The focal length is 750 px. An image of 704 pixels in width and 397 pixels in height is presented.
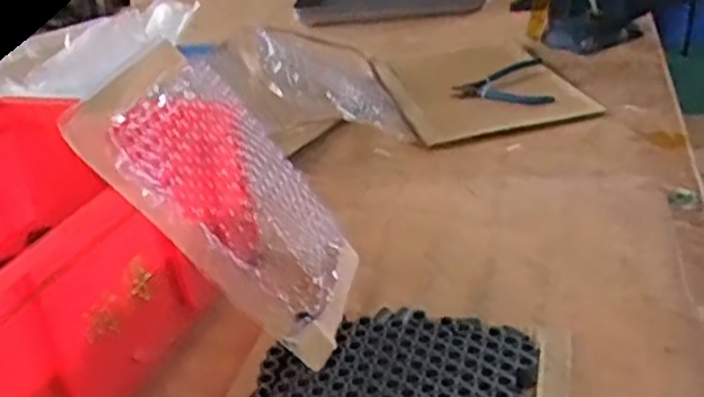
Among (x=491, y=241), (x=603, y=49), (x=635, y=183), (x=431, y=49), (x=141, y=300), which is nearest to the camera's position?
(x=141, y=300)

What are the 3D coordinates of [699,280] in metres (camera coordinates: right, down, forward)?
(0.292, 0.069, 0.632)

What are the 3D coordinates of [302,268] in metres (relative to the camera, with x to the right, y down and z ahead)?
(-0.037, 0.052, 0.561)

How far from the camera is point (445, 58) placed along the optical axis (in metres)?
1.408

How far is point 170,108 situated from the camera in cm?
59.8

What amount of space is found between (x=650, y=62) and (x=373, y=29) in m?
0.553

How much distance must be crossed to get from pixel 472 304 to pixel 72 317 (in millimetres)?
316

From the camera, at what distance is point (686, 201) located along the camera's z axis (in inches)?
29.94

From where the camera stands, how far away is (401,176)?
854mm

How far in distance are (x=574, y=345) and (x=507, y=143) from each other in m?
0.442

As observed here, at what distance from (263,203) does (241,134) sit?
0.079 m

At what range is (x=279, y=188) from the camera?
0.627 metres

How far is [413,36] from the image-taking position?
57.41 inches

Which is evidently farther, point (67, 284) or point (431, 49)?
point (431, 49)

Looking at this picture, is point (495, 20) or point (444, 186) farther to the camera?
point (495, 20)

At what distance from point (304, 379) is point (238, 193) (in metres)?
0.146

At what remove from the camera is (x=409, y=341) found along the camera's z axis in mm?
558

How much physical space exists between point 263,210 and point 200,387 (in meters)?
0.143

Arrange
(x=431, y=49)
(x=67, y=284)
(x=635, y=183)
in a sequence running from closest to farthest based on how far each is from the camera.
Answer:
1. (x=67, y=284)
2. (x=635, y=183)
3. (x=431, y=49)

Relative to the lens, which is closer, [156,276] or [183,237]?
[183,237]

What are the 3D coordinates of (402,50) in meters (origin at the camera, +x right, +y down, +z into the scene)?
(0.099, -0.289, 1.472)

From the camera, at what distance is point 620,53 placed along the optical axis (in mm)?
1245

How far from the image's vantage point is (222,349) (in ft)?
1.999
